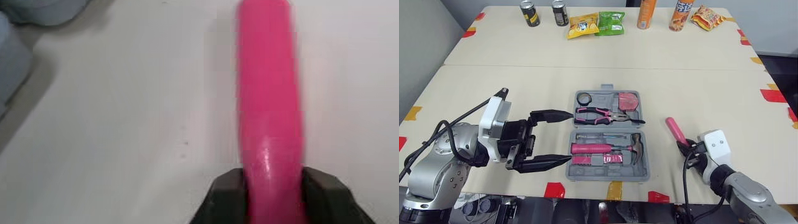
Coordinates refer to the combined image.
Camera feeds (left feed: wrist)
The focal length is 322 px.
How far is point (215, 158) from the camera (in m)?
0.105
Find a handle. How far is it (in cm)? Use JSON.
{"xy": [268, 117], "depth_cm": 9.6}
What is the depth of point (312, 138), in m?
0.107
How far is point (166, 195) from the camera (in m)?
0.099
